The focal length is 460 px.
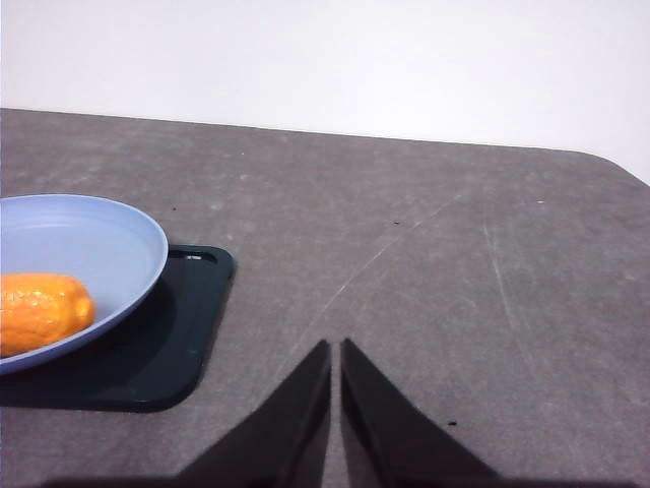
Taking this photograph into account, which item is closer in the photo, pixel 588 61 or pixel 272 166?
pixel 272 166

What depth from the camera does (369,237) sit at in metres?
0.450

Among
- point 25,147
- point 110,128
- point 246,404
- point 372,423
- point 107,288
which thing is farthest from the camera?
point 110,128

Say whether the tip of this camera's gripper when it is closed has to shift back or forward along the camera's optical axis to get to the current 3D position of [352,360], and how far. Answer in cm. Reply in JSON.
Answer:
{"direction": "back", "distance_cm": 1.8}

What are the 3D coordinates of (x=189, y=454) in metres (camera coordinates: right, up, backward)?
(-0.074, -0.110, -0.238)

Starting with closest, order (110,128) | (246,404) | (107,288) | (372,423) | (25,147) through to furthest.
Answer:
(372,423) → (246,404) → (107,288) → (25,147) → (110,128)

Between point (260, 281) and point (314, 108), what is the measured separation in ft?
1.342

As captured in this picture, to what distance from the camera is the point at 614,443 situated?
0.875 feet

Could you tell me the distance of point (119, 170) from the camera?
0.531 m

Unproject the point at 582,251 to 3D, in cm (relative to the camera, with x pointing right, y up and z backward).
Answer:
(25.1, -0.9, -46.4)

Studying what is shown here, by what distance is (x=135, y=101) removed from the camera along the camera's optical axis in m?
0.696

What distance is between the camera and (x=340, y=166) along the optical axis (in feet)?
1.993

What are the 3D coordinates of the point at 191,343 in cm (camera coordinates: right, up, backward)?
(-9.2, -6.6, -29.9)

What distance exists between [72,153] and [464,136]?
1.822 ft

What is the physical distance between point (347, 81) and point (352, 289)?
1.368 feet

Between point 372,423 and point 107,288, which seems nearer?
point 372,423

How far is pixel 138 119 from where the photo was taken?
2.291ft

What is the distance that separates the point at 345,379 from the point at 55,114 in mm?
748

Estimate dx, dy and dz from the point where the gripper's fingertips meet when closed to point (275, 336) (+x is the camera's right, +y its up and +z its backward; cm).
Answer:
(-4.1, -3.6, -19.7)

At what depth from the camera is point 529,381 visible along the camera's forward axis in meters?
0.304

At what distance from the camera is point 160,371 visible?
0.916ft

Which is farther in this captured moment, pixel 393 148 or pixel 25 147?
pixel 393 148

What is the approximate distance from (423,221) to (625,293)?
7.65 inches

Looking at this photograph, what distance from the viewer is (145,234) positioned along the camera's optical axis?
367mm

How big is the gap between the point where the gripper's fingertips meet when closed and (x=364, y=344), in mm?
203

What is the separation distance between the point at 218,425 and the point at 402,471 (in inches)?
8.42

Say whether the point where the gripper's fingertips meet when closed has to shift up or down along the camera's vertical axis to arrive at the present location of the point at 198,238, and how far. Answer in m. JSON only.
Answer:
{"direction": "up", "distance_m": 0.033}
